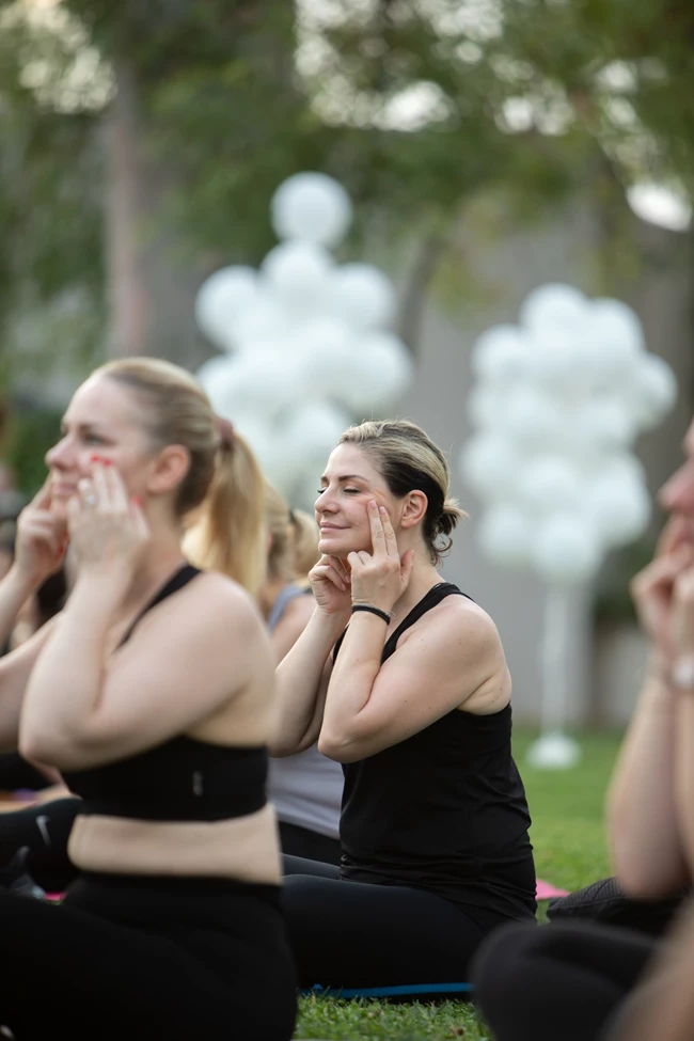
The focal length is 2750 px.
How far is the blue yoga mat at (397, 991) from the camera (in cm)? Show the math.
Edge pixels: (303, 994), (470, 991)
Real size ≈ 36.6 cm
Size in the image = √((470 − 303)² + (994 − 991)²) = 167 px
Distance from the camera = focal length × real size / size in the image = 2750 × 36.6 / 167 = 602.7 cm
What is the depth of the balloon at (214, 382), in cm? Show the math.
Edge pixels: (220, 356), (227, 416)
Real size ≈ 37.9 cm
Size in the image = √((227 − 220)² + (416 − 356)²) = 60 px
Distance from the camera = focal length × real size / size in the image = 2750 × 37.9 / 60 = 1737.1 cm
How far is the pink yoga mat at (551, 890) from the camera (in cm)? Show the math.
Edge pixels: (536, 880), (568, 894)
Real size ≈ 11.3 cm
Size in the image = √((568 − 536)² + (894 − 880)²) = 35 px
Distance from the camera = focal length × real size / size in the image = 2750 × 11.3 / 35 = 887.9 cm
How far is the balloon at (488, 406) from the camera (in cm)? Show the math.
Edge pixels: (480, 384), (480, 428)
Real size ≈ 32.0 cm
Size in the image = 428 − 384 = 44 px
Distance from the camera = focal length × real size / size in the image = 2750 × 32.0 / 44 = 2000.0 cm
